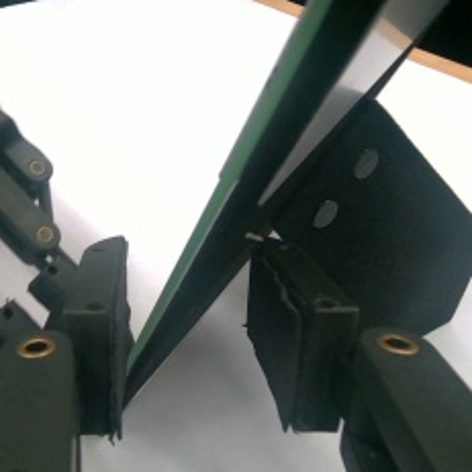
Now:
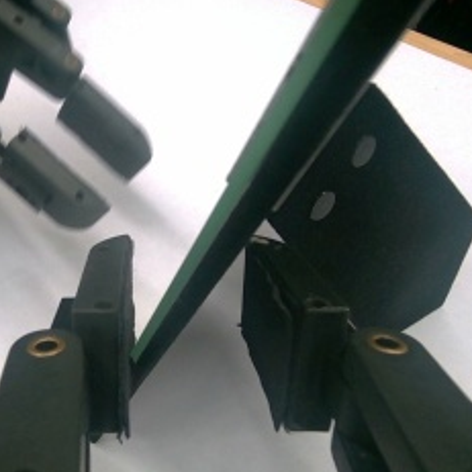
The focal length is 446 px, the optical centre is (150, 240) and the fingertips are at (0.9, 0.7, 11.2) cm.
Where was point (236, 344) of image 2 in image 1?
[240, 349]
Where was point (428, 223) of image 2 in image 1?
[433, 236]
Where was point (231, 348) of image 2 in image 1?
[236, 353]
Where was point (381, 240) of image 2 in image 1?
[384, 246]
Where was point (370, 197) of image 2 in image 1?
[374, 208]
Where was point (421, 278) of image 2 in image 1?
[429, 291]
